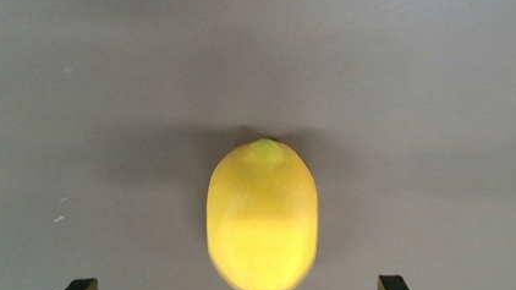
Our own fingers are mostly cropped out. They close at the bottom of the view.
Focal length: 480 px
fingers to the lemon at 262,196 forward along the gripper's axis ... 6.3 cm
